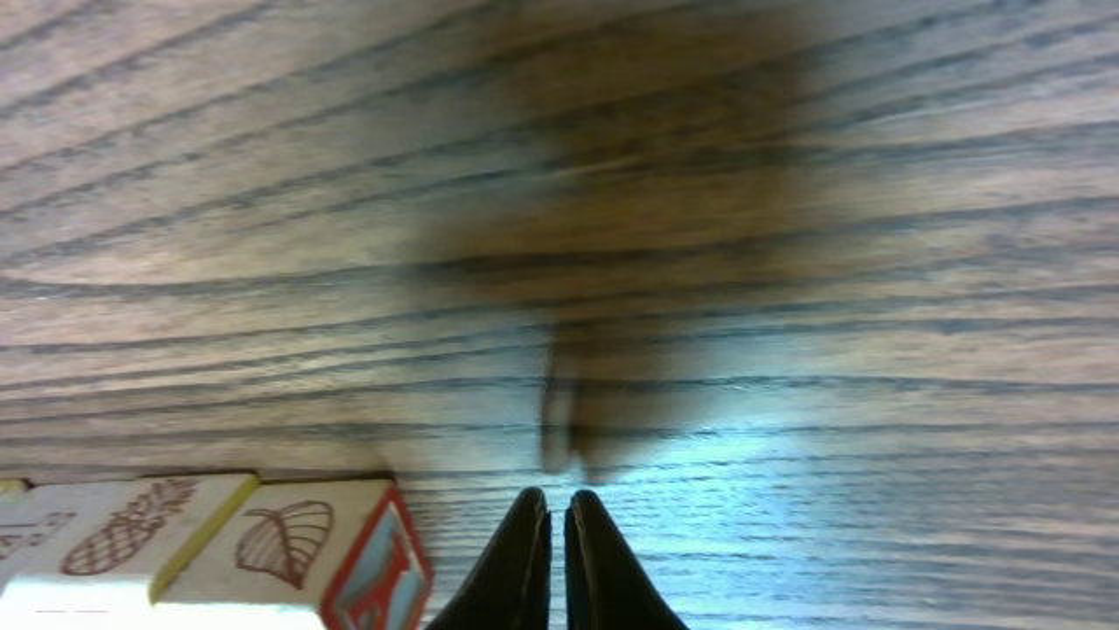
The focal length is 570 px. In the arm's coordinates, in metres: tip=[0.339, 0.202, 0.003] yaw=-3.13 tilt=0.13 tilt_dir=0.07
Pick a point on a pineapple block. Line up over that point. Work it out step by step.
Pineapple block: pixel (102, 574)
Where the gripper would land: (560, 479)
Error right in the picture: about -0.074 m
Error up in the picture: about -0.007 m
Picture right, in the arm's axes = (cos(yaw), sin(yaw)) = (cos(-3.13), sin(-3.13)) = (-1.000, -0.012)
Picture up, in the arm's axes = (-sin(yaw), cos(yaw)) = (0.012, -1.000)
Move = error right * picture right + error up * picture up = -0.074 * (-1.000, -0.012) + (-0.007) * (0.012, -1.000) = (0.074, 0.008) m
Goal = tip + move = (0.339, 0.202) + (0.074, 0.008) = (0.413, 0.210) m
Distance to move = sqrt(0.074^2 + 0.008^2) = 0.074 m
Lined up already (within 0.02 m)? 0.074 >= 0.02, so no
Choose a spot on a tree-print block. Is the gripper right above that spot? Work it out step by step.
Tree-print block: pixel (312, 562)
Where the gripper would land: (560, 479)
Error right in the picture: about -0.038 m
Error up in the picture: about -0.005 m
Picture right, in the arm's axes = (cos(yaw), sin(yaw)) = (cos(-3.13), sin(-3.13)) = (-1.000, -0.012)
Picture up, in the arm's axes = (-sin(yaw), cos(yaw)) = (0.012, -1.000)
Move = error right * picture right + error up * picture up = -0.038 * (-1.000, -0.012) + (-0.005) * (0.012, -1.000) = (0.038, 0.005) m
Goal = tip + move = (0.339, 0.202) + (0.038, 0.005) = (0.377, 0.207) m
Distance to move = sqrt(0.038^2 + 0.005^2) = 0.038 m
Lined up (within 0.02 m)? 0.038 >= 0.02, so no
